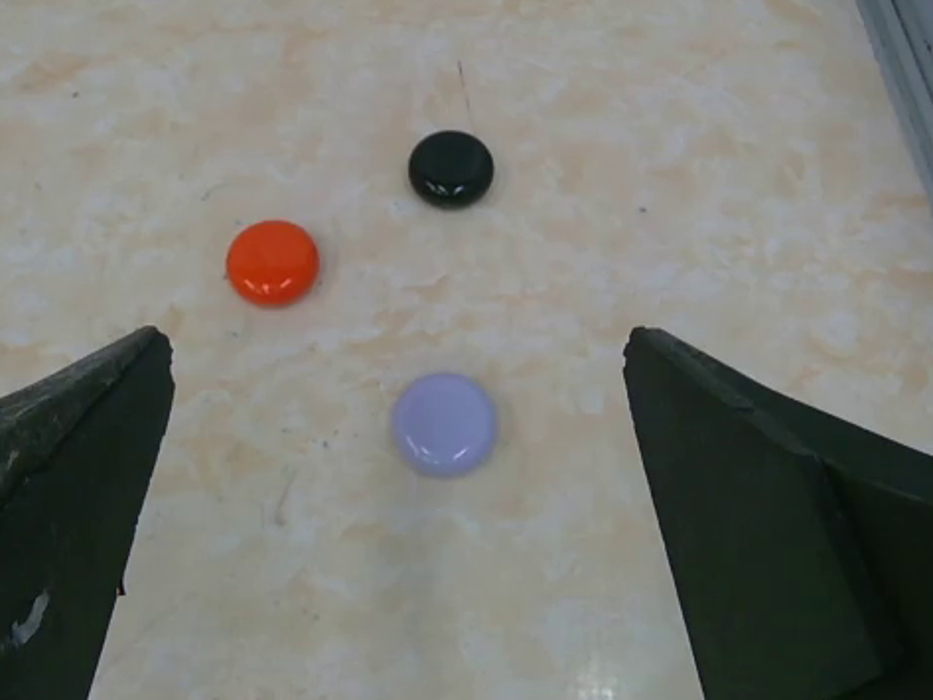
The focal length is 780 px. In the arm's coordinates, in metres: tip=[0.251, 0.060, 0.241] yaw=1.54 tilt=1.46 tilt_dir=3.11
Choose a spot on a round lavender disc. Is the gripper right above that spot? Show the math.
Round lavender disc: pixel (444, 422)
Going straight down, the gripper lands at: (410, 571)
Error right in the image ≈ 0.016 m
Error up in the image ≈ 0.062 m
Image right, in the arm's axes = (cos(yaw), sin(yaw)) = (cos(1.54), sin(1.54)) = (0.031, 1.000)
Image up, in the arm's axes = (-sin(yaw), cos(yaw)) = (-1.000, 0.031)
Move = error right · image right + error up · image up = 0.016 · (0.031, 1.000) + 0.062 · (-1.000, 0.031) = (-0.062, 0.018) m
Target = tip + move = (0.251, 0.060) + (-0.062, 0.018) = (0.189, 0.078) m
Distance to move = √((-0.062)² + 0.018²) = 0.065 m
Lined up (within 0.02 m)? 0.065 ≥ 0.02, so no
